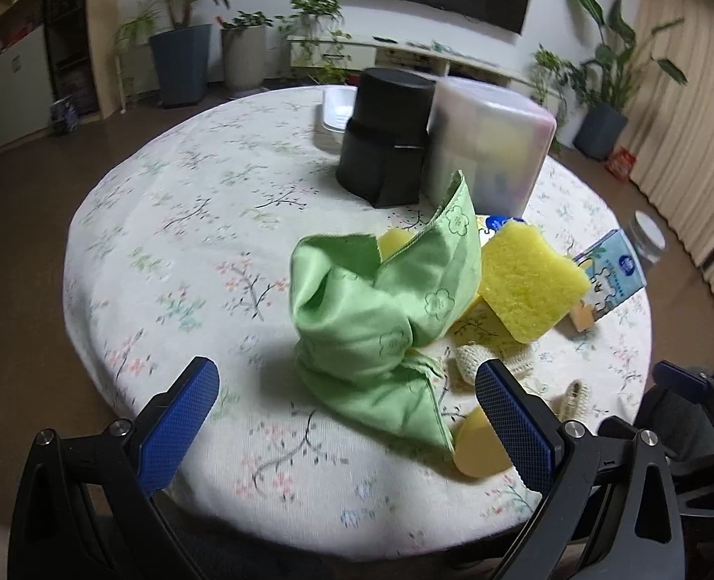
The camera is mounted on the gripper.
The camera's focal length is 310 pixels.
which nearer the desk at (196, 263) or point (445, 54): desk at (196, 263)
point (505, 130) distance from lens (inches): 7.3
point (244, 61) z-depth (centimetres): 138.0
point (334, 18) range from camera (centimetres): 133.3
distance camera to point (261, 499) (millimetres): 109
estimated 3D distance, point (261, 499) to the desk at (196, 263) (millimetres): 151
